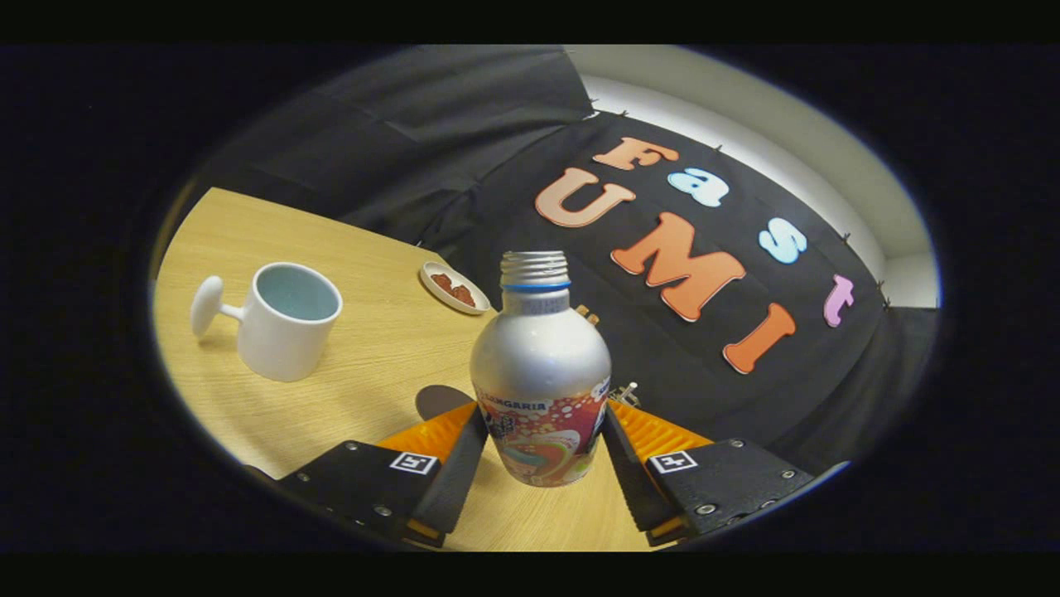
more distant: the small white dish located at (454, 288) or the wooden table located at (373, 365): The small white dish.
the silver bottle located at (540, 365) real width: 6 centimetres.
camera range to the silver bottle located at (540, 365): 10 centimetres.
